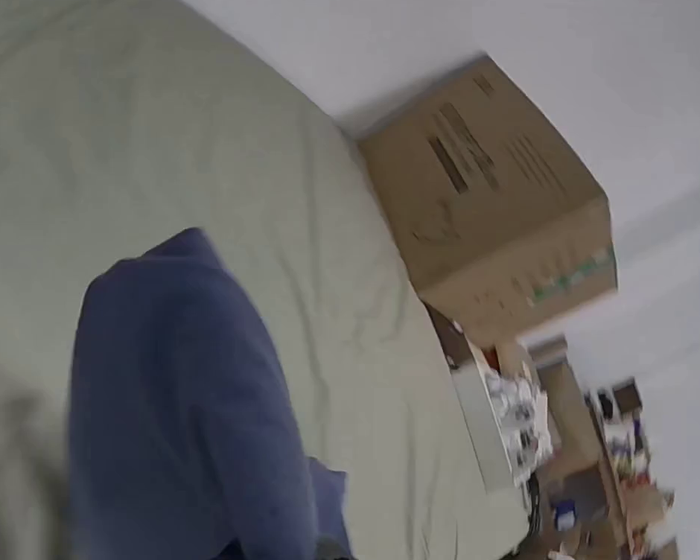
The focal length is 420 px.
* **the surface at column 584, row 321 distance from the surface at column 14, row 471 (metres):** 3.094
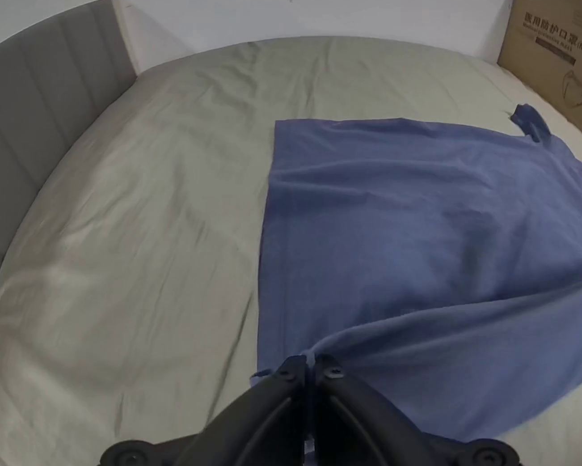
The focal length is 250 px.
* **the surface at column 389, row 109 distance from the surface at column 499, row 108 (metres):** 0.310
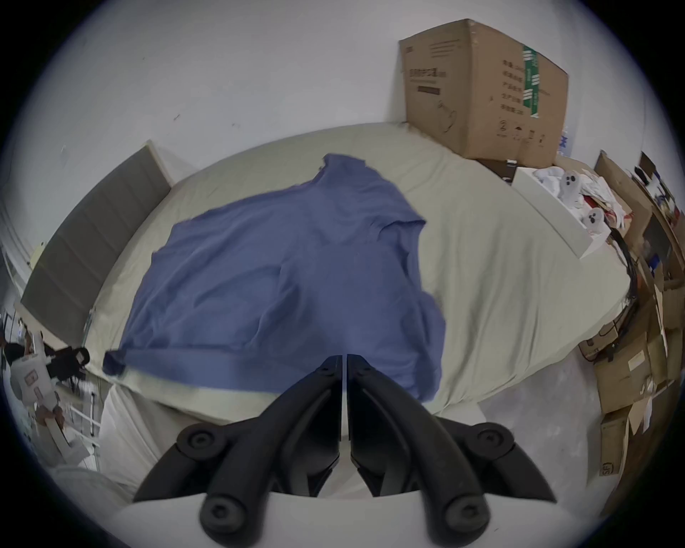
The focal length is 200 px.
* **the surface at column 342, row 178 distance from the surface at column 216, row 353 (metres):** 0.445
